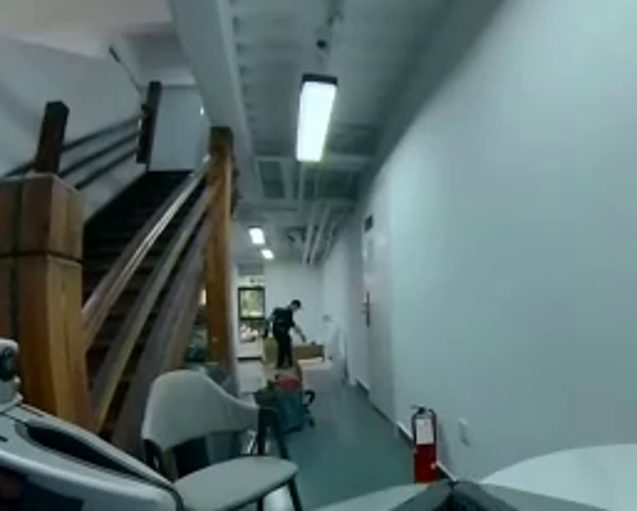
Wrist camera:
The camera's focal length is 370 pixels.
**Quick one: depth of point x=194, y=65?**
Roughly 2.16 metres from the viewpoint.

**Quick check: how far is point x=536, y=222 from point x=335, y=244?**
They're about 3.93 metres apart.

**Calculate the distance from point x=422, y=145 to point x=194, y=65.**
Somewhere around 1.38 metres.

